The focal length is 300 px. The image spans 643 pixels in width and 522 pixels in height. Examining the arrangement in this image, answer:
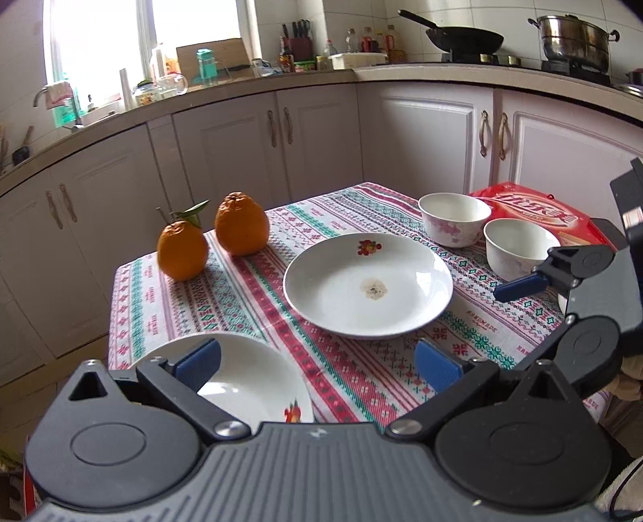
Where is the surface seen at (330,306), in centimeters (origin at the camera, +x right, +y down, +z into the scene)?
(1.3, 4.1, 32.9)

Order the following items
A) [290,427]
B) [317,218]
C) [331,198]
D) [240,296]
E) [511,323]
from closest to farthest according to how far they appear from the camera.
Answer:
1. [290,427]
2. [511,323]
3. [240,296]
4. [317,218]
5. [331,198]

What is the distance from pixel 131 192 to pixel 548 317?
1.093 meters

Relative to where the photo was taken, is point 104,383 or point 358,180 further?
point 358,180

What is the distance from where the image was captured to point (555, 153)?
22.27 inches

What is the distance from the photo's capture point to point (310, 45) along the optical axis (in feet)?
4.065

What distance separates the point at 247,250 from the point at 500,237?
35.5 centimetres

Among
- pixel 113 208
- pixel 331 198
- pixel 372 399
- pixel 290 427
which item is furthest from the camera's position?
pixel 113 208

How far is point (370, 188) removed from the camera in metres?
0.623

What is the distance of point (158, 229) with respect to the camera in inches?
37.06

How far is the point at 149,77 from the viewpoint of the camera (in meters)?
1.057

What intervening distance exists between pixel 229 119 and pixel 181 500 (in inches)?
42.20

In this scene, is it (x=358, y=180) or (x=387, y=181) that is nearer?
(x=387, y=181)

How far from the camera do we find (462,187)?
35.07 inches

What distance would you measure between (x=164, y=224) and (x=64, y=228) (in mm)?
380

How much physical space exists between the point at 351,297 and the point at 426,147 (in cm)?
84.4

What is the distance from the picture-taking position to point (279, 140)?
1045 millimetres

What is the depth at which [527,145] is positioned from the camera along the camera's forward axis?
0.636 meters

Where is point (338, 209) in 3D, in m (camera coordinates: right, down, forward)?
(0.038, -0.112, 0.546)

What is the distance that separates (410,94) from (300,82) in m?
0.399

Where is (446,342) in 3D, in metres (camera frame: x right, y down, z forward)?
(0.124, 0.070, 0.266)

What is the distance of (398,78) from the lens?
850mm

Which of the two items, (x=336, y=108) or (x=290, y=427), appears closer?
(x=290, y=427)
